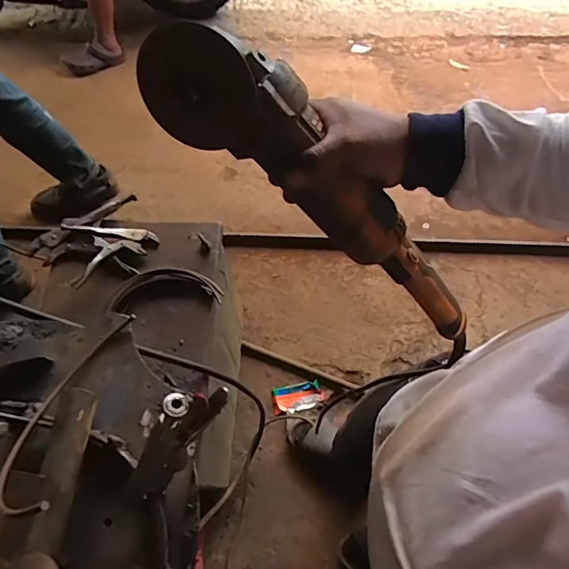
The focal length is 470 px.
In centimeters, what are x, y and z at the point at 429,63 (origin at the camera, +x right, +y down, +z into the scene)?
(62.9, -95.9, 205.1)

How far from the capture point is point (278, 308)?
54.99 inches

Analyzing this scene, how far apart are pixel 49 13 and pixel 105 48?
1.342ft

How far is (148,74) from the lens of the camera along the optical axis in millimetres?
344

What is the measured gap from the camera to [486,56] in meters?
2.081

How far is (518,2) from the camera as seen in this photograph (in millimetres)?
2201

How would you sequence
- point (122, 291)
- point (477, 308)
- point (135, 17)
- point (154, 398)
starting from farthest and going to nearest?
point (135, 17) → point (477, 308) → point (122, 291) → point (154, 398)

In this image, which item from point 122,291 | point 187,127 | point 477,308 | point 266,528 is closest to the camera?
point 187,127

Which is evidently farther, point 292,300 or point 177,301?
point 292,300

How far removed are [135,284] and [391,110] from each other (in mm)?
1475

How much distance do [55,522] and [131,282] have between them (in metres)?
0.496

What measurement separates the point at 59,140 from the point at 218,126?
1159 millimetres

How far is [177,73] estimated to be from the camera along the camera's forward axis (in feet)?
1.111

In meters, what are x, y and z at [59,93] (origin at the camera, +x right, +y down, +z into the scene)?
(-0.827, -0.704, 1.736)

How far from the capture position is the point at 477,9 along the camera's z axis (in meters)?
2.180

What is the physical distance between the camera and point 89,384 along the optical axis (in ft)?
1.601

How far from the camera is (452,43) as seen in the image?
6.893ft

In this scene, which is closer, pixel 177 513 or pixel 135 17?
pixel 177 513

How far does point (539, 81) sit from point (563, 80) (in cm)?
9.0

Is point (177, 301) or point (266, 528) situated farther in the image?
point (266, 528)

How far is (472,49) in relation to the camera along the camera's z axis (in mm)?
2098

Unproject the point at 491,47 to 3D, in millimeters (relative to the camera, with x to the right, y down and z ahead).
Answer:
(922, -1056, 2098)

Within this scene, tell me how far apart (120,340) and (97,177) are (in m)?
1.137
